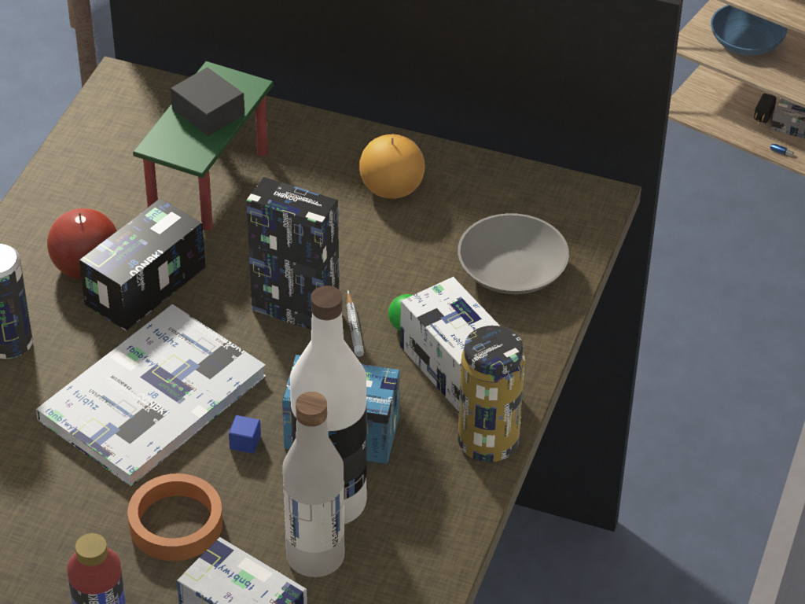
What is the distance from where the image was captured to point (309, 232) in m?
2.42

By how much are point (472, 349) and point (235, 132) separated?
1.570 feet

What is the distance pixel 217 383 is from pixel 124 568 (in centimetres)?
25.4

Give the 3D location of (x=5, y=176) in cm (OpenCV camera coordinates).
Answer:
(-66.4, -21.0, 376.5)

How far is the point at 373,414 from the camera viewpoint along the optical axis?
2.34 m

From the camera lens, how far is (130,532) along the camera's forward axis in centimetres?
231.6

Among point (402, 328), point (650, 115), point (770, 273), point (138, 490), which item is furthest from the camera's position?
point (770, 273)

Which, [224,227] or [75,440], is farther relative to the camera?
[224,227]

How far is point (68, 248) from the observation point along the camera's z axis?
2.53 m

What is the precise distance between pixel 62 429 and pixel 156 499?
0.14 meters

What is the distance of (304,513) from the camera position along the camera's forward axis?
2.22 m

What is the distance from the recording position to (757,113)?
3853 millimetres

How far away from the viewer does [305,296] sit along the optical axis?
2.50 m

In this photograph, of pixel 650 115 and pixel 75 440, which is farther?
pixel 650 115

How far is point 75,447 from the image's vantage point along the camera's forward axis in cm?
240.6

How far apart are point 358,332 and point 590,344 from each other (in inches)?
22.23

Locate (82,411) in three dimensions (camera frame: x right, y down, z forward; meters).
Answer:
(-0.344, 0.118, 2.418)

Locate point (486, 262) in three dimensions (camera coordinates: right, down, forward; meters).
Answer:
(0.097, -0.046, 2.607)

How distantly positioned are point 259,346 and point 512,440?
0.32 meters

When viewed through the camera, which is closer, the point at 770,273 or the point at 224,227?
the point at 224,227

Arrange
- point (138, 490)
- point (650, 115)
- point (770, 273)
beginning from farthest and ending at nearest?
point (770, 273)
point (650, 115)
point (138, 490)

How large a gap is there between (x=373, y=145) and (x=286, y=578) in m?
0.64

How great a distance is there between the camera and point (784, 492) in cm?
190.7
